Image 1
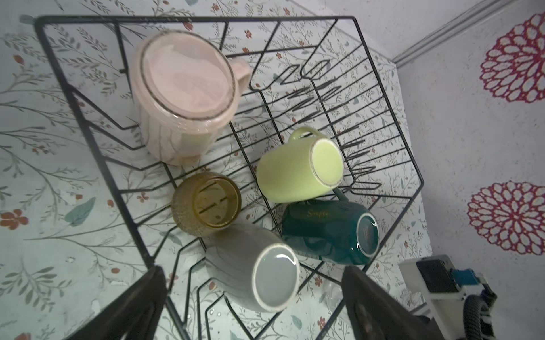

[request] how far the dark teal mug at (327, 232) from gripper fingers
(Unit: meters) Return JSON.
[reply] {"result_m": 0.164}
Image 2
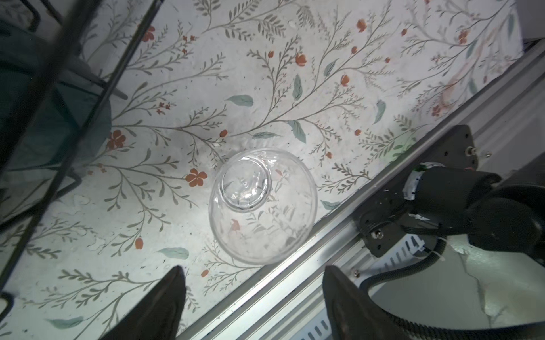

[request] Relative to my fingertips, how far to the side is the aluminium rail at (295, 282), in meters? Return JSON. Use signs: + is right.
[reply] {"right_m": 0.048}
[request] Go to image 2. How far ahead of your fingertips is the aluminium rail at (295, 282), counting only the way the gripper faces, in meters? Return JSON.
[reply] {"result_m": 0.084}
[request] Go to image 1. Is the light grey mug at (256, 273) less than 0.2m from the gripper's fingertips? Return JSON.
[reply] {"result": true}
